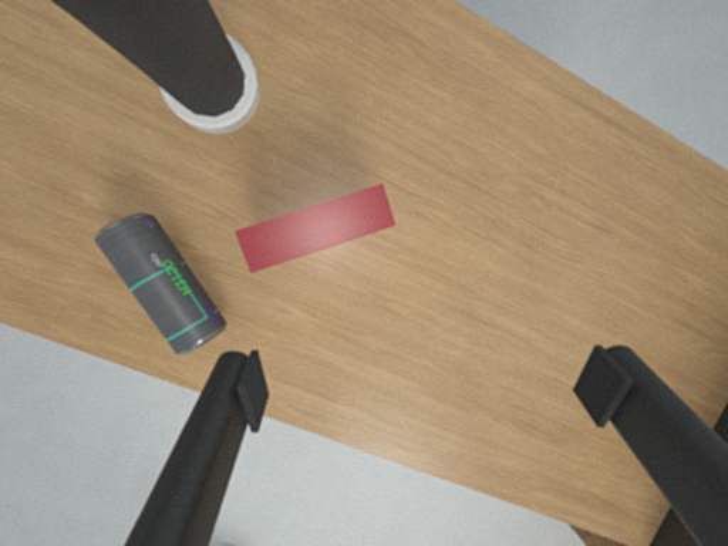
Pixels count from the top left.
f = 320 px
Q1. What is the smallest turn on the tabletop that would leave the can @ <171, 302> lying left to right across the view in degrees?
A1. Around 60°.

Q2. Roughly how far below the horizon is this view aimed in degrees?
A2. Around 81°.

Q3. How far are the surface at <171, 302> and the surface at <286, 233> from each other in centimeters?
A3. Around 12.9 cm.

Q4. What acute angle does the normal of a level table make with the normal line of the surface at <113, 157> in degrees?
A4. Around 0°.

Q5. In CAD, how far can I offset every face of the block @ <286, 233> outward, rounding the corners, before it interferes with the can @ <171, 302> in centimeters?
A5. Around 6.4 cm.

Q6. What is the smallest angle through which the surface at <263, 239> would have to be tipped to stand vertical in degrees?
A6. Around 90°.

